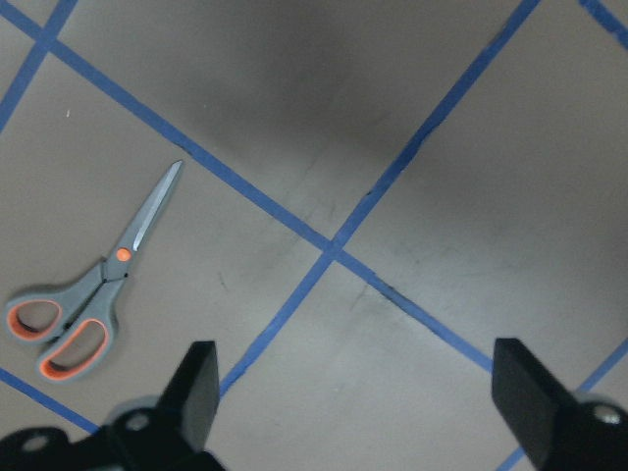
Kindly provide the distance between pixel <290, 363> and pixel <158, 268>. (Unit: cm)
12.6 cm.
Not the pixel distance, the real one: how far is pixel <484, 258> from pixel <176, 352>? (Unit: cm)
24.9 cm.
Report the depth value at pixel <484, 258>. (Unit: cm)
34.7 cm.
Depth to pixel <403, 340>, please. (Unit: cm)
36.2 cm.
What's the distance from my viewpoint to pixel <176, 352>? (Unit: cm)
35.9 cm.
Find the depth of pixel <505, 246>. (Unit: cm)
34.6 cm.
